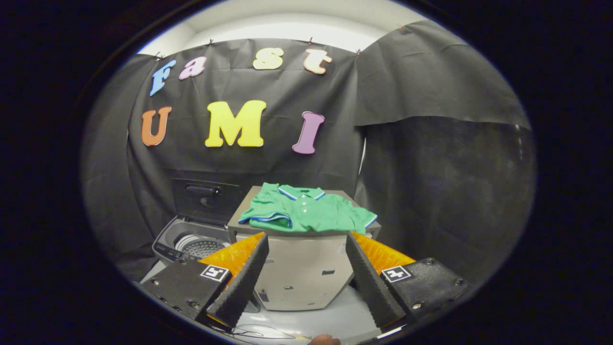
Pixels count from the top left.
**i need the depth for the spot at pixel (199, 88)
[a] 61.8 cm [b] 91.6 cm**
[a] 61.8 cm

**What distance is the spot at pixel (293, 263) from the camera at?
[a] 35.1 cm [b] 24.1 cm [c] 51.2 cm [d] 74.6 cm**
[a] 35.1 cm

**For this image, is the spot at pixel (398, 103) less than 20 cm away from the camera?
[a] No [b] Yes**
[a] No

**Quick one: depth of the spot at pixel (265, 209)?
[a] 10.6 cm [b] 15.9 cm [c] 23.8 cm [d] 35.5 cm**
[d] 35.5 cm

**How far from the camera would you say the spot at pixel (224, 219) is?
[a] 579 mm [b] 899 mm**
[a] 579 mm

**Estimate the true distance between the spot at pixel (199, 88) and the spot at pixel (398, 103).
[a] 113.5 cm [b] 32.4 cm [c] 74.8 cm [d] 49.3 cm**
[a] 113.5 cm

